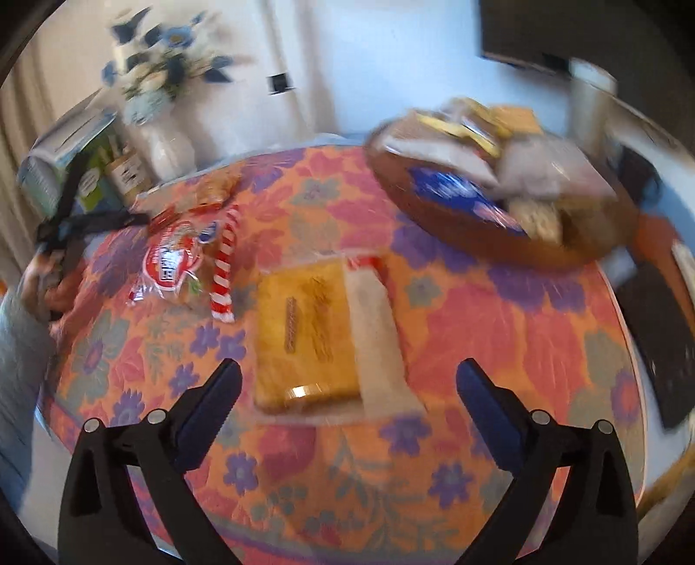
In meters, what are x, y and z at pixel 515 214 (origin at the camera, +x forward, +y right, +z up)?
(0.163, 0.122, 0.053)

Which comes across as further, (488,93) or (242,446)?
(488,93)

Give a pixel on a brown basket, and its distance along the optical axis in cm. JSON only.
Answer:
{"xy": [478, 226], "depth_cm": 14.6}

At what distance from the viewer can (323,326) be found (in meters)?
0.159

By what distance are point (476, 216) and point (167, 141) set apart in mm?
522

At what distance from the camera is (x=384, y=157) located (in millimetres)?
192

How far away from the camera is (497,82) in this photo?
32.2 centimetres

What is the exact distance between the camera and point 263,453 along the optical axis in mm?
137

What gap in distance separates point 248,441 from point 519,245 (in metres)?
0.208

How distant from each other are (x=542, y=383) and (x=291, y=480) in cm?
16.9

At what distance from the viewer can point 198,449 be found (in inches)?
2.55

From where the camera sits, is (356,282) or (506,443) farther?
(356,282)

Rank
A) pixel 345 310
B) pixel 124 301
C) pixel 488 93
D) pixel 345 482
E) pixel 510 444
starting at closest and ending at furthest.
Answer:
pixel 510 444
pixel 345 482
pixel 345 310
pixel 124 301
pixel 488 93

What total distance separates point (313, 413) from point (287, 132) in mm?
405

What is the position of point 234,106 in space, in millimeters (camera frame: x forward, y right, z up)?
(391, -215, 342)

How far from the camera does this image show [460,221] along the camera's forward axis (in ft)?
0.490

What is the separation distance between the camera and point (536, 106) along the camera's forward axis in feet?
1.082

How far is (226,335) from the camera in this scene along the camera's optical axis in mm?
184
